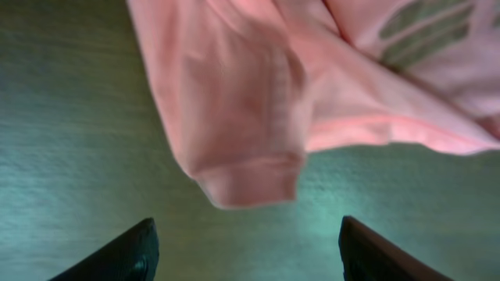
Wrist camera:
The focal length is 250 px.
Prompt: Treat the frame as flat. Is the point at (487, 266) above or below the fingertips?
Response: below

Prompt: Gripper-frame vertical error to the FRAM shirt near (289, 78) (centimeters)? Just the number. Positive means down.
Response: -4.3

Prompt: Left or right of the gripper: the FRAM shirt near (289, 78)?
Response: right

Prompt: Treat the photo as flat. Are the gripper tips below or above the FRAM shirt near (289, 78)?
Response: below

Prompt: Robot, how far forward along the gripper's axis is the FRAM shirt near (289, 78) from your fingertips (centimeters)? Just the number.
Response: 6.3

